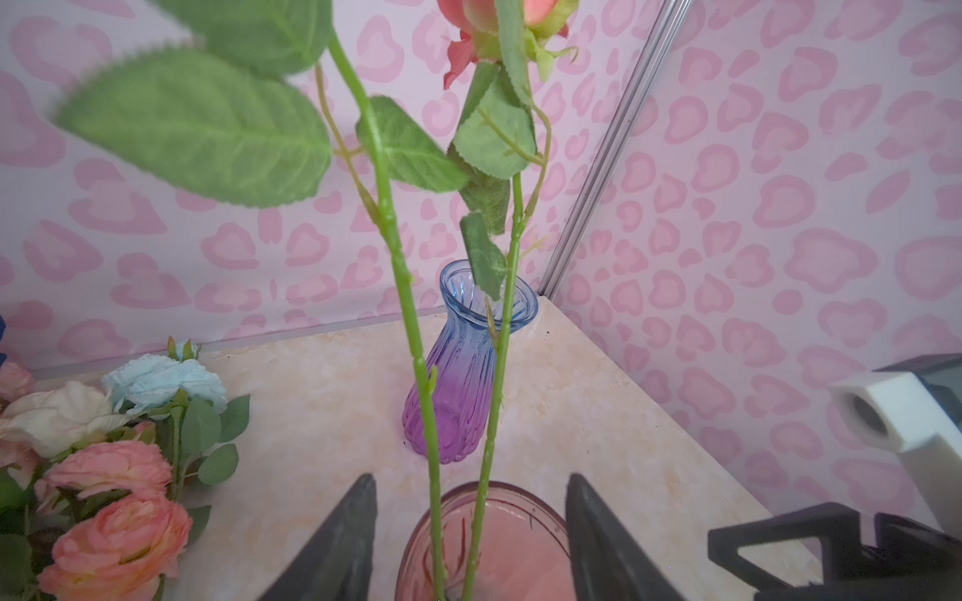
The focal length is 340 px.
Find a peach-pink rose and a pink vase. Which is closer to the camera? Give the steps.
Peach-pink rose: at (128, 464), depth ≈ 26.5 cm
Pink vase: at (526, 560), depth ≈ 18.0 cm
Comparison: 18.0 < 26.5
Closer to the camera: pink vase
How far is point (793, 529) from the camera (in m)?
0.194
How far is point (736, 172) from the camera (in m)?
0.540
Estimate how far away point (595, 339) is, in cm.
78.0
